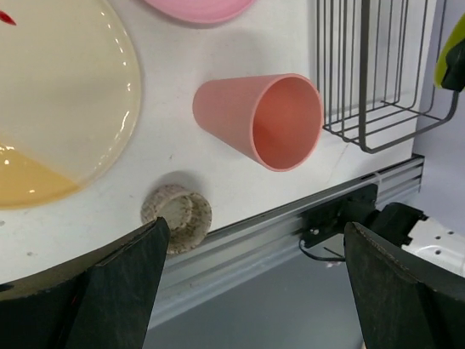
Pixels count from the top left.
If I poke the cream-and-yellow plate at (70, 77) on its right side, will it slide toward the centre of the photo? Answer in JSON. Answer: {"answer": "no"}
Were the cream-and-yellow plate at (70, 77) exchanged with an item placed at the very middle of the picture, in which direction, right or left, would the item be carried? Answer in JSON. Answer: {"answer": "left"}
